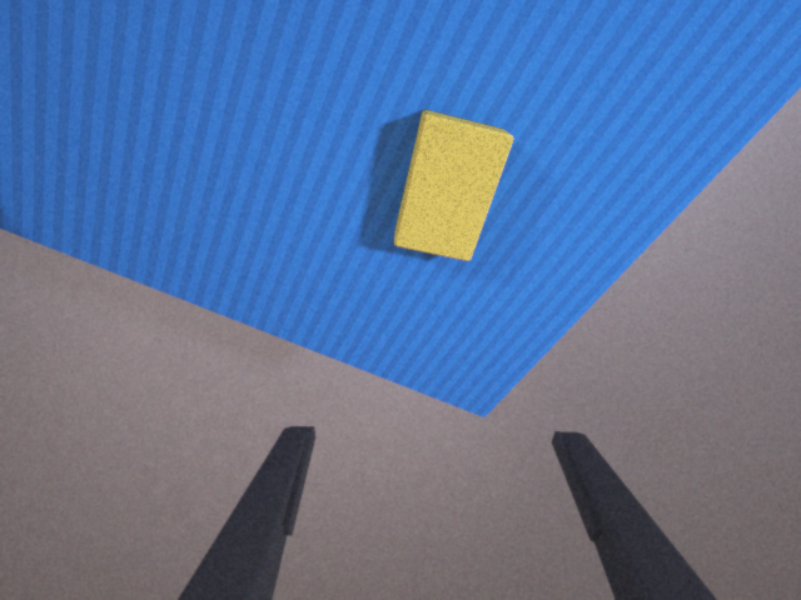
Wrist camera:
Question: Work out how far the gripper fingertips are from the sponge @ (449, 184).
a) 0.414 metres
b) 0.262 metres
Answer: b)

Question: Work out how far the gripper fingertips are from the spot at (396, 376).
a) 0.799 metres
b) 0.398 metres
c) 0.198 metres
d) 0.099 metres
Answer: b)

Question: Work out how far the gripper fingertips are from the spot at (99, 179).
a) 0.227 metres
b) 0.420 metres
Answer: b)

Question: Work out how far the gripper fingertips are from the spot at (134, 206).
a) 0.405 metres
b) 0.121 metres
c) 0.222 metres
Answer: a)

